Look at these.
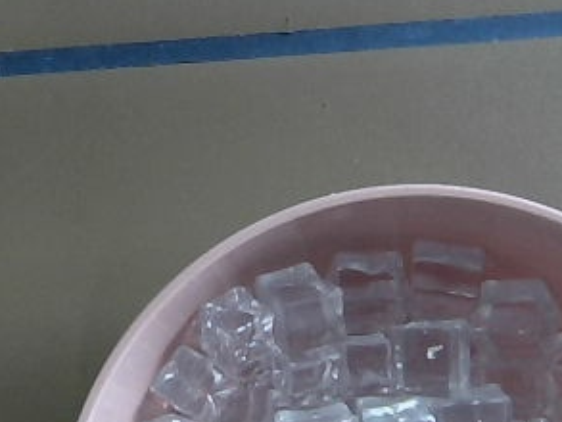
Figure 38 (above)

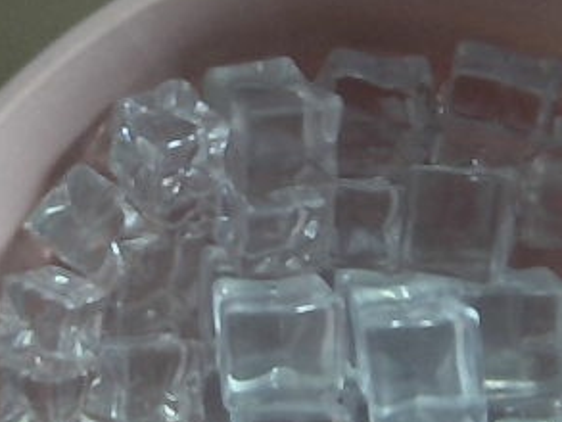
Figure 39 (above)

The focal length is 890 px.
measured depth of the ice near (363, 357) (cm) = 17.9
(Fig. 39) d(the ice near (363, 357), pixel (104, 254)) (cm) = 5.8
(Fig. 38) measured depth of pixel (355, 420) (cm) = 28.5
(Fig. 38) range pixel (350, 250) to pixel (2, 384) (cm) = 15.0
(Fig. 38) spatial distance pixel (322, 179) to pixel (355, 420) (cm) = 10.5
